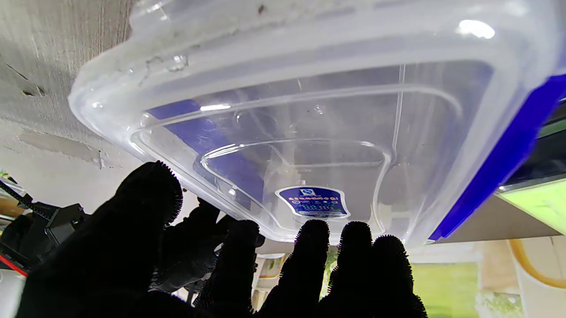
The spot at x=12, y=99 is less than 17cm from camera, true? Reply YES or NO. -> NO.
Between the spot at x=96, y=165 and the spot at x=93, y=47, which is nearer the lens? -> The spot at x=93, y=47.
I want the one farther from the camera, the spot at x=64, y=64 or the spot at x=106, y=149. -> The spot at x=106, y=149.
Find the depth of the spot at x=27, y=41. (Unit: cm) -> 15.7cm.
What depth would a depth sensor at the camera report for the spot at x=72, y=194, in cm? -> 50.7cm.
